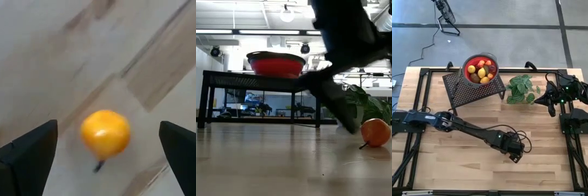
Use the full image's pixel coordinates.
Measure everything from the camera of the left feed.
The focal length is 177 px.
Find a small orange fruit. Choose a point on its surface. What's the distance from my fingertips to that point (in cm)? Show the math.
Where the fingertips would meet: at (109, 130), depth: about 11.0 cm
Small orange fruit: at (104, 133), depth: about 10.2 cm
Ahead = object depth - fingertip depth = 10.2 - 11.0 = -0.8 cm
Right of the fingertips: about -0.3 cm
Down from the fingertips: about 0.1 cm
Distance = sqrt(ahead^2 + right^2 + down^2) = sqrt((-0.8)^2 + (-0.3)^2 + 0.1^2) = 0.9 cm
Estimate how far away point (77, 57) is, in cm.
12.0
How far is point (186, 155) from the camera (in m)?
0.079
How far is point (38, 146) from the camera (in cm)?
7.8
